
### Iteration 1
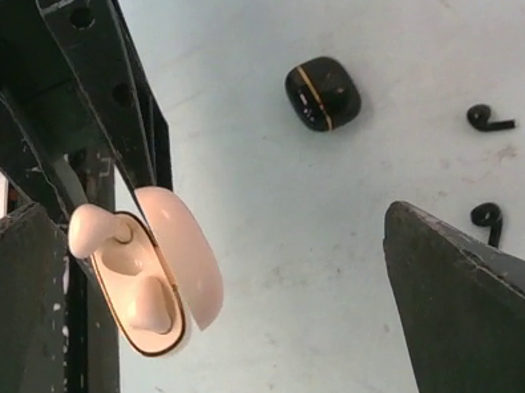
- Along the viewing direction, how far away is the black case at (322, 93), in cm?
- 39 cm

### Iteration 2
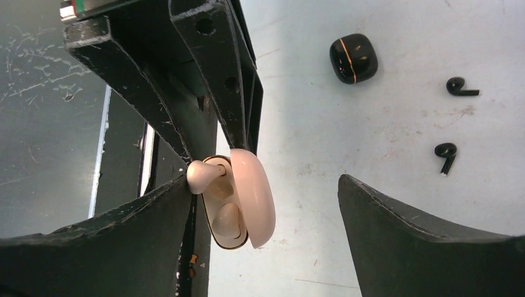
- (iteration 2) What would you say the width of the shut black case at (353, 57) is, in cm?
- 5 cm
